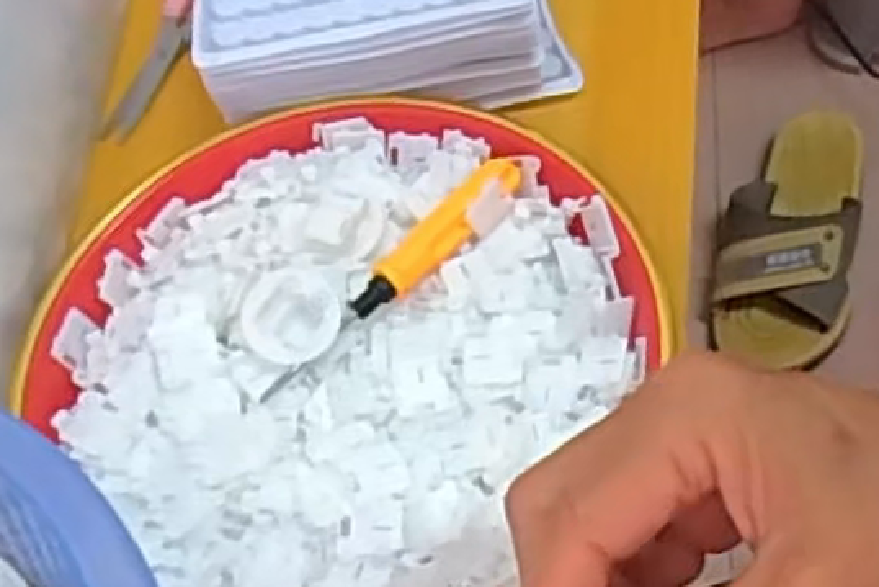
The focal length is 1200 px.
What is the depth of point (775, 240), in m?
0.994
